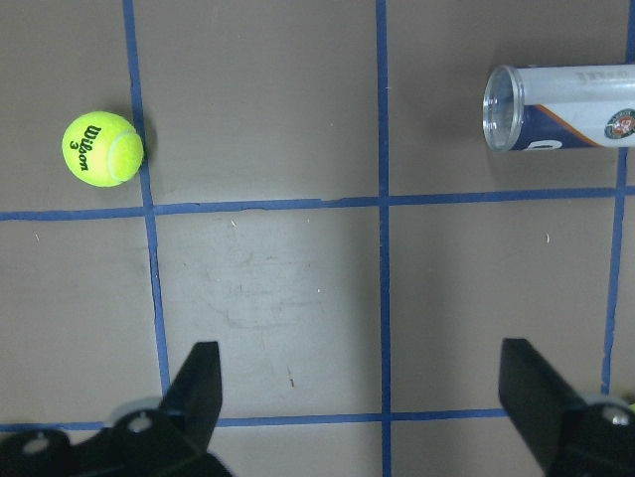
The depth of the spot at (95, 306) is 49.0 cm.
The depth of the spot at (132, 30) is 44.0 cm.
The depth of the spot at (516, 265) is 47.6 cm.
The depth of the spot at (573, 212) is 46.5 cm.
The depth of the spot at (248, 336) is 49.4 cm.
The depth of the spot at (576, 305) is 48.2 cm.
